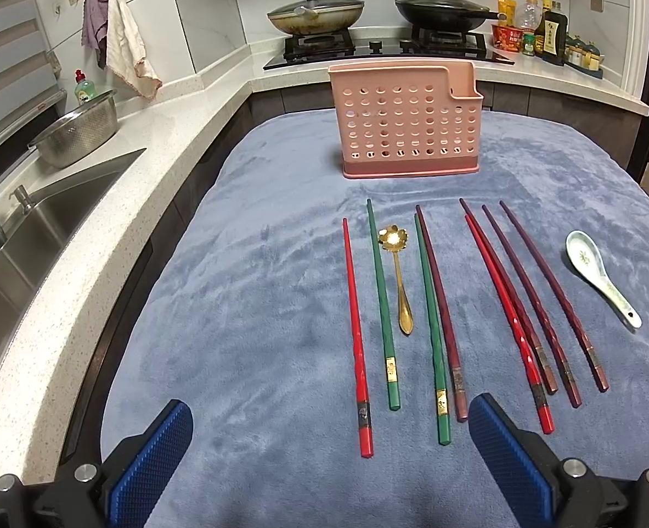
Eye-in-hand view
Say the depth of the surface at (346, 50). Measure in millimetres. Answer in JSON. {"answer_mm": 922}
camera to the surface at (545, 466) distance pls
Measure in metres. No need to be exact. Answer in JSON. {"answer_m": 0.06}
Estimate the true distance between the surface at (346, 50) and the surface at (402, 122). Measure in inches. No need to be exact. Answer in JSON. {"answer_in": 29}
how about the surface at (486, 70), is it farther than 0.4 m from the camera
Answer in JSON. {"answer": true}
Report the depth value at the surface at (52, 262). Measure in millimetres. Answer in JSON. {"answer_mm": 335}
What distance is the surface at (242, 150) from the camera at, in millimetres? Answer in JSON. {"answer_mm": 574}
